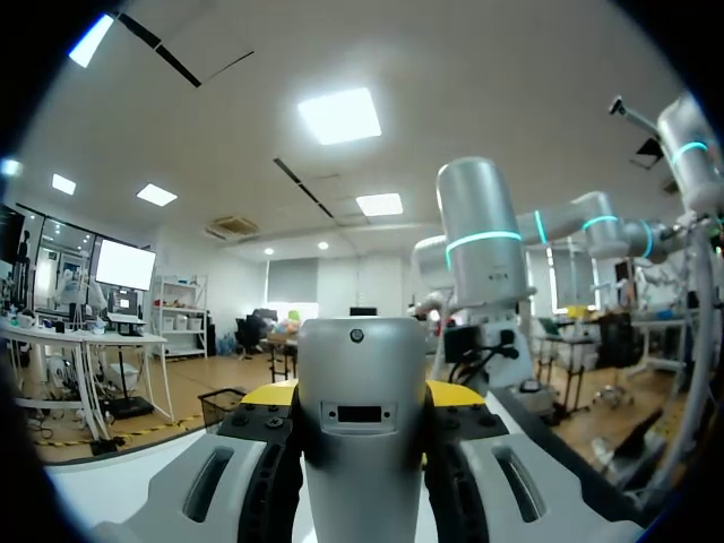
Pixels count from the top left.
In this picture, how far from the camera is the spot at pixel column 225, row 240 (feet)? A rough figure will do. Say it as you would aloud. fifteen feet
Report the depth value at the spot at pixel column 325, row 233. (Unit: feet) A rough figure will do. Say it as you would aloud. fourteen feet
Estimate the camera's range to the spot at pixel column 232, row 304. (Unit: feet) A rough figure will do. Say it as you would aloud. seventeen feet
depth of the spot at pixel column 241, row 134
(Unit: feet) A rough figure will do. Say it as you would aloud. six feet
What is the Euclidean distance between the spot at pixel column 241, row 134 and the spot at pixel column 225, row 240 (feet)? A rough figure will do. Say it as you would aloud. twelve feet
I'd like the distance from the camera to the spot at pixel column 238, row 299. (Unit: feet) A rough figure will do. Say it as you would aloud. eighteen feet
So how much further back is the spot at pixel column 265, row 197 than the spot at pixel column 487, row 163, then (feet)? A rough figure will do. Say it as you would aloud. nine feet
